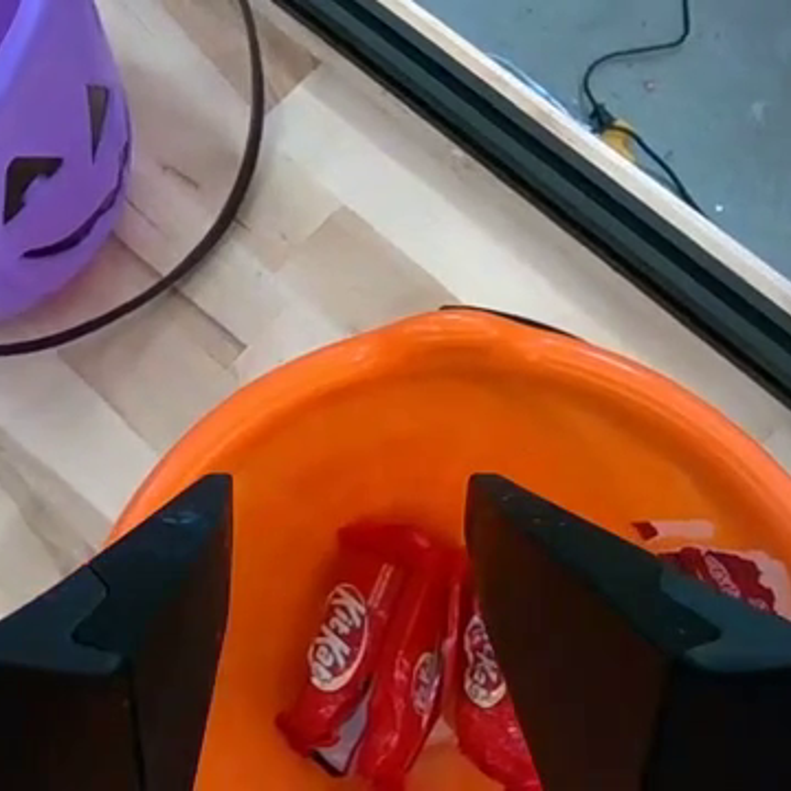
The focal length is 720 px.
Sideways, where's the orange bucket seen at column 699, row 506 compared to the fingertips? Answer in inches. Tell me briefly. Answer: Around 3.2 inches right.
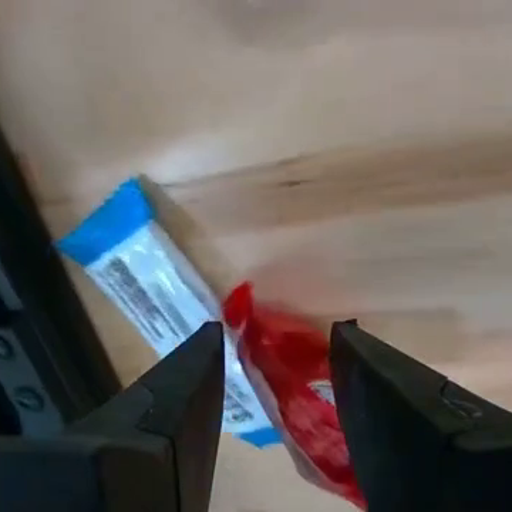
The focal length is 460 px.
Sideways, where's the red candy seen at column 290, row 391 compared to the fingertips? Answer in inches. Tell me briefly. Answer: Around 0.2 inches right.
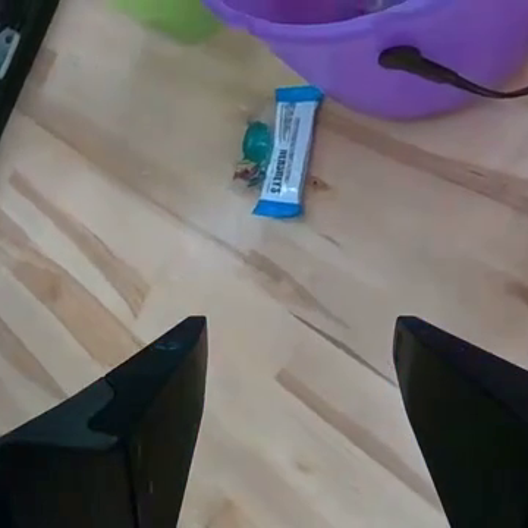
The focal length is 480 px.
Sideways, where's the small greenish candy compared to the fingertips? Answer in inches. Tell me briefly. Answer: Around 0.7 inches left.
